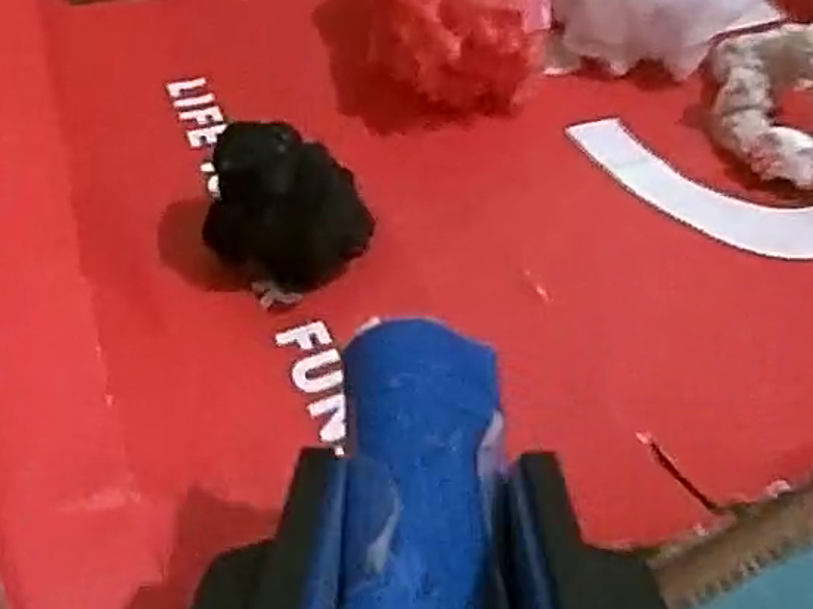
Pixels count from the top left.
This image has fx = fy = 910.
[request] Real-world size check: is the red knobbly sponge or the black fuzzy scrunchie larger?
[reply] the red knobbly sponge
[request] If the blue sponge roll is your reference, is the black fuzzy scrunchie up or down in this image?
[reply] up
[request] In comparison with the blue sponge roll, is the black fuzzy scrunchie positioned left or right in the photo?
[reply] left
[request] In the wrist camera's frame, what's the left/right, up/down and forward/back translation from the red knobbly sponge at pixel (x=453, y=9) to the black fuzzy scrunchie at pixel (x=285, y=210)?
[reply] left: 41 millimeters; down: 58 millimeters; back: 34 millimeters
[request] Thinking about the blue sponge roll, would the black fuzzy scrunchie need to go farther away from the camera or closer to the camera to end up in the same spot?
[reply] closer
